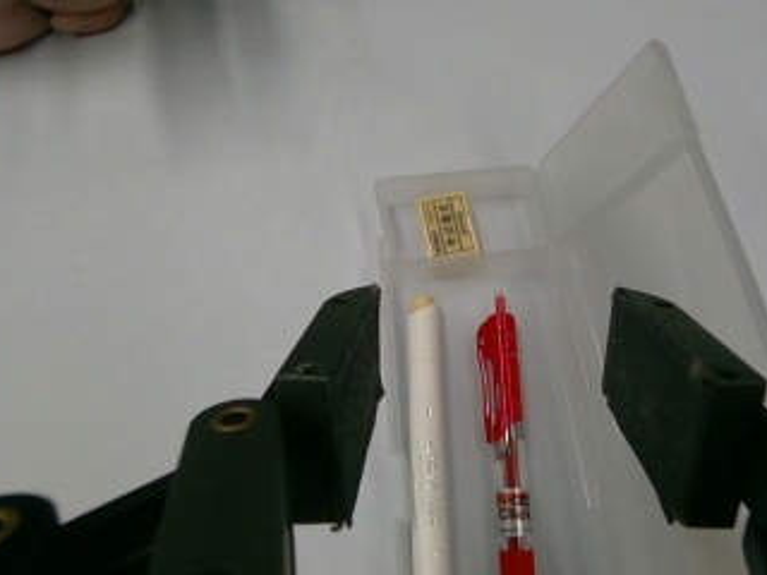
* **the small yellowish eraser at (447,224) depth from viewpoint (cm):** 22.4
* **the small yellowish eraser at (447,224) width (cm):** 2.2
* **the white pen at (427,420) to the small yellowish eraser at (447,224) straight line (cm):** 8.3
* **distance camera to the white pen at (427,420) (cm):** 19.8
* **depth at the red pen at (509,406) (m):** 0.194
